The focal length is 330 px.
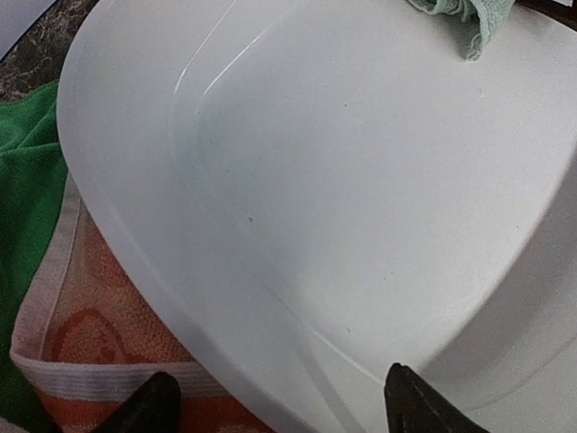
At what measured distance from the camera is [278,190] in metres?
0.165

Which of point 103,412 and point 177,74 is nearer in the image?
point 103,412

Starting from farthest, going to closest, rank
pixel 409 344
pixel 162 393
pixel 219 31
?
1. pixel 219 31
2. pixel 409 344
3. pixel 162 393

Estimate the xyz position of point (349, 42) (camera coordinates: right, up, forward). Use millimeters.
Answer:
(37, 101, 173)

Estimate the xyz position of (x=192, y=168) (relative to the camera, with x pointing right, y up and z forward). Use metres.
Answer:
(-0.049, 0.025, 0.164)

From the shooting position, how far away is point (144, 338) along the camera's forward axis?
108 mm

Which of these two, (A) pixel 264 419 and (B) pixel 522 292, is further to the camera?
(B) pixel 522 292

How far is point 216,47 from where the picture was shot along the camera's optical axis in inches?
6.65

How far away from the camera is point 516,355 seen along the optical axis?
0.454ft

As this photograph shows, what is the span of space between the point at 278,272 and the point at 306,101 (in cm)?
9.1

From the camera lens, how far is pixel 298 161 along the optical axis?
16.7cm

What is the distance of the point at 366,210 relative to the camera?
0.163m

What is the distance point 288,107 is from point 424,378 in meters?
0.156

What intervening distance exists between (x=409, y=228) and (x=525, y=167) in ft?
0.282

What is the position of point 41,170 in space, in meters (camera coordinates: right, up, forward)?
(-0.123, 0.022, 0.132)

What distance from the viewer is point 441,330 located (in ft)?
0.476

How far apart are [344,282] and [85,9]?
261 millimetres

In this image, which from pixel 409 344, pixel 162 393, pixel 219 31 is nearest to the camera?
pixel 162 393

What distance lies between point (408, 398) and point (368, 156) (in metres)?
0.120

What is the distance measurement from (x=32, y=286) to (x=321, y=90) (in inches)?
6.75

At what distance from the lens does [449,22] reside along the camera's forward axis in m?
0.173

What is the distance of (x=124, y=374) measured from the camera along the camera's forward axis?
0.091 meters

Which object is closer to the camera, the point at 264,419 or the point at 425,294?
the point at 264,419
